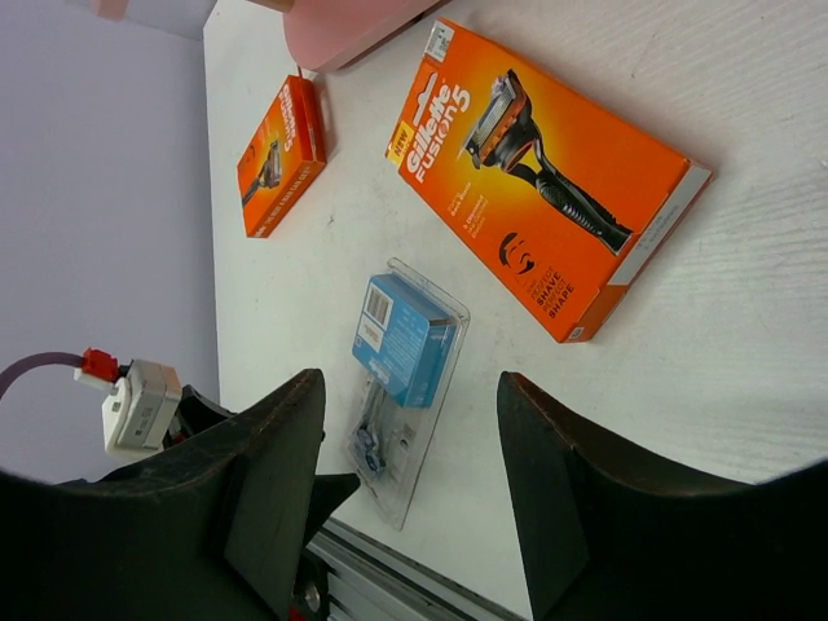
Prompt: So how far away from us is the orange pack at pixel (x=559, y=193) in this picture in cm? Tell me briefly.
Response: Maybe 24.5 cm.

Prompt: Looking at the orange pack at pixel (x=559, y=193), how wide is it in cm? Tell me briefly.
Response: Somewhere near 9.6 cm.

